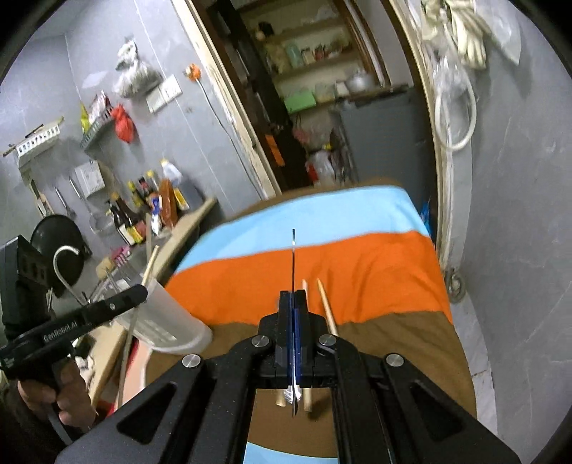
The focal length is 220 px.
does the point at (230,242) sit closer to the lens than the wooden counter at (186,228) does
Return a boolean.
true
Which is at a greater distance from the camera, the point at (192,237) or the point at (357,360)?
the point at (192,237)
Q: distance between the wooden counter at (186,228) and the point at (192,237)?
approx. 5.6 centimeters
Measure how far the point at (367,162) and the point at (357,360) are from each other.
approx. 113.5 centimeters
Report the depth value at the point at (367,162).
approx. 103.5 centimeters
In this photo, does the point at (185,99) lie less than 35 centimeters from the point the shot was taken from? Return a boolean.
false
From the camera, how far is the point at (210,87)?
approx. 60.1 centimeters
I'd like the distance from the camera to the point at (158,124).
approx. 68.8 centimeters
